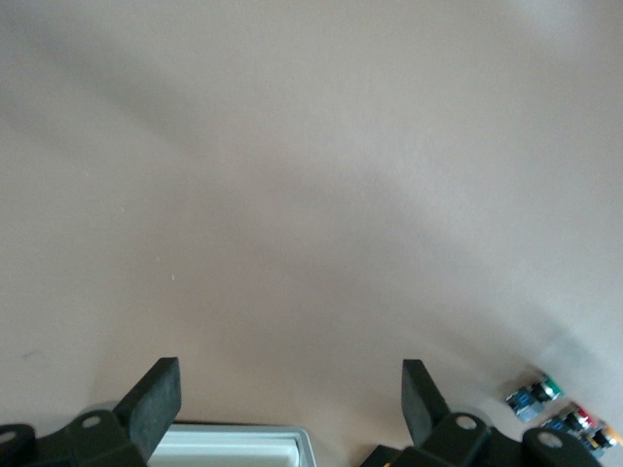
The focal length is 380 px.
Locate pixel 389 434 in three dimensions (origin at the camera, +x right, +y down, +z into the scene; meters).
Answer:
(0.117, 0.306, 0.583)

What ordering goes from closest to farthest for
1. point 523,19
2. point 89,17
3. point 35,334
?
point 89,17 → point 523,19 → point 35,334

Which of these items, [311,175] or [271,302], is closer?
[311,175]

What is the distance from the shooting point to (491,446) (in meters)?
0.098

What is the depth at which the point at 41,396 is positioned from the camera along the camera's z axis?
0.424m

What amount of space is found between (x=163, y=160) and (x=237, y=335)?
21.6 centimetres

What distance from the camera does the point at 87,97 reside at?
308 millimetres

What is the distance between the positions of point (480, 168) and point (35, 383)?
0.545 m

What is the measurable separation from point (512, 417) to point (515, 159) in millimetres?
458

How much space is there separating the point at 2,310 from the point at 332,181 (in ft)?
1.157

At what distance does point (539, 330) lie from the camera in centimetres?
54.4

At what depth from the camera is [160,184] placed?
0.350 meters

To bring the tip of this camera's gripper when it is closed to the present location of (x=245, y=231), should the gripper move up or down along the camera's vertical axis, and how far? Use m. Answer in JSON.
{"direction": "up", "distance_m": 0.069}

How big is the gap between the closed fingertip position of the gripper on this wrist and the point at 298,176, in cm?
24.2

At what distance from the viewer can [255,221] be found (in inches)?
15.13

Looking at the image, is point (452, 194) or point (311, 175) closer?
point (311, 175)

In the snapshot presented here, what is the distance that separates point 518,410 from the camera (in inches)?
23.06

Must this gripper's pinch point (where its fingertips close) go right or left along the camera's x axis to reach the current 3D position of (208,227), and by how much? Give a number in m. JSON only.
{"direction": "left", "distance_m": 0.095}

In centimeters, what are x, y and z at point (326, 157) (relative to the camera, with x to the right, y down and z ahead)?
(1.2, -7.9, 37.0)

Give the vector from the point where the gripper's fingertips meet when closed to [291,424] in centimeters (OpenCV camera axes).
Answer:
(-2.2, 20.2, 36.6)

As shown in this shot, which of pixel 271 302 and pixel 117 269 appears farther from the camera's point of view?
pixel 271 302

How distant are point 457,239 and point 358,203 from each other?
135 mm

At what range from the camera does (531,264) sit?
1.591ft

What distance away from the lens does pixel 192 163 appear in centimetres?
34.7

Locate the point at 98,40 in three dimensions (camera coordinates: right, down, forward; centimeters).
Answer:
(-16.9, -15.4, 29.2)

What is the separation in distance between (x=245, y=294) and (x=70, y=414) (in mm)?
261

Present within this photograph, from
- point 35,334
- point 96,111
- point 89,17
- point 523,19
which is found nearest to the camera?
point 89,17
